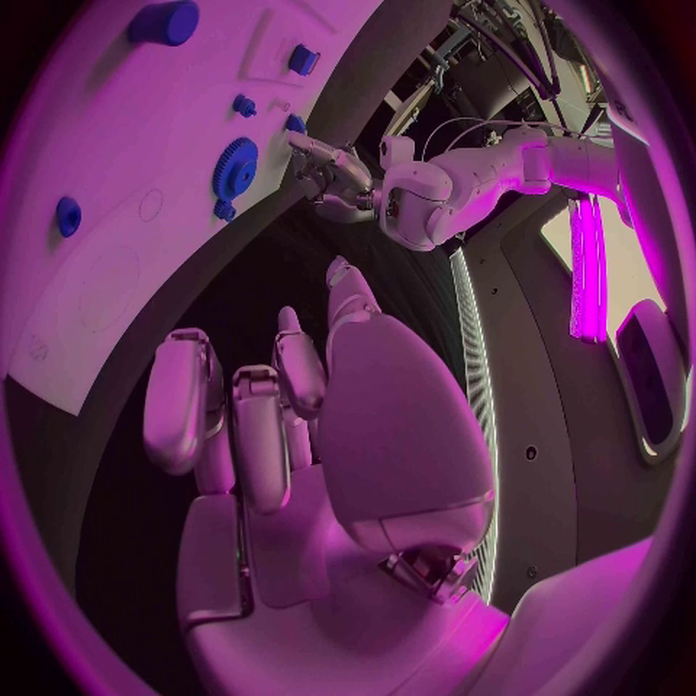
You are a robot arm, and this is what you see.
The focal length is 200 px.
Say the depth of the spot at pixel column 251, row 184. Use millimetres. Digits only. -> 219
What's the distance from my viewpoint to the spot at pixel column 177, row 270 (millimetres)? Digits only. -> 182
quick check: the spot at pixel column 290, row 257 or the spot at pixel column 471, row 377 closer to cam? -> spot at pixel column 290, row 257
